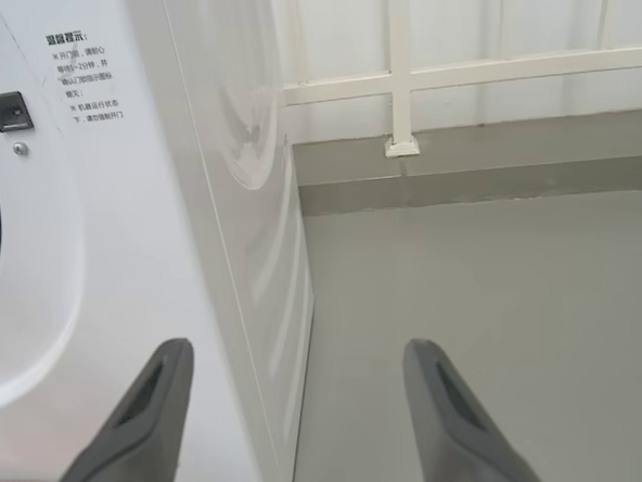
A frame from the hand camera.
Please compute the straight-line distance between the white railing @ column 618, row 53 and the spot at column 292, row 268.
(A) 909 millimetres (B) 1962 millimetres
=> (A) 909 millimetres
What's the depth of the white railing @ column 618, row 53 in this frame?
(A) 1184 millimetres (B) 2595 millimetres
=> (A) 1184 millimetres
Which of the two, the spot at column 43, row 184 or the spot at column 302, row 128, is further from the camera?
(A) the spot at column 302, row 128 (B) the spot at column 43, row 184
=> (A) the spot at column 302, row 128
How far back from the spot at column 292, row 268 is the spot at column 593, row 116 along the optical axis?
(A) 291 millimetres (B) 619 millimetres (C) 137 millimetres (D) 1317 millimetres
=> (B) 619 millimetres
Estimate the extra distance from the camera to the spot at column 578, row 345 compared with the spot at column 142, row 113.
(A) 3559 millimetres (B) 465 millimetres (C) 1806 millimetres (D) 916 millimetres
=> (B) 465 millimetres
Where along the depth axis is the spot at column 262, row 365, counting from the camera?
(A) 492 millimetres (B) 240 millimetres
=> (A) 492 millimetres
